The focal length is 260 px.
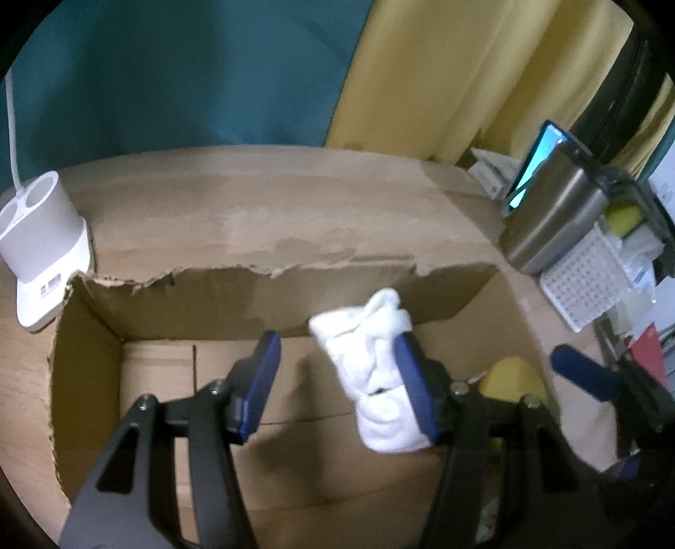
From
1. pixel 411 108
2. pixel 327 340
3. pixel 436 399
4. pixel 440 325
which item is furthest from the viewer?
pixel 411 108

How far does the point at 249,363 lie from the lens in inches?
3.67

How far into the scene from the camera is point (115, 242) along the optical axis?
161mm

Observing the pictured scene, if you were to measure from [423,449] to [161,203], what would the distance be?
29.1 cm

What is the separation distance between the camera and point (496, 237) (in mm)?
288

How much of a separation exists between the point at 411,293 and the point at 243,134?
0.27 m

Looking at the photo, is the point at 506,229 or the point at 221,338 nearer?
the point at 221,338

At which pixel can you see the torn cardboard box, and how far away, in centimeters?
(236, 270), 10.0 centimeters

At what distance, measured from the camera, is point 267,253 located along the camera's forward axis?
0.20m

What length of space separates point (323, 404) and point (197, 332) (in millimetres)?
84

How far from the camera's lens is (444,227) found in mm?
269

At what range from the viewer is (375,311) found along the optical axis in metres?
0.13

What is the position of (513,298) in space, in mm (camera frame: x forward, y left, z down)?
(137, -114, 17)

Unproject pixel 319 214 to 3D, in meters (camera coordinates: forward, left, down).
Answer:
(0.235, 0.016, -0.053)

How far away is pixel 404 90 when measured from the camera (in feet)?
0.79

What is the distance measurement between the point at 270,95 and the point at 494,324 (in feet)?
0.99

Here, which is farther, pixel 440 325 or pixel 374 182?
pixel 374 182

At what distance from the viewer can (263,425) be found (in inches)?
4.82
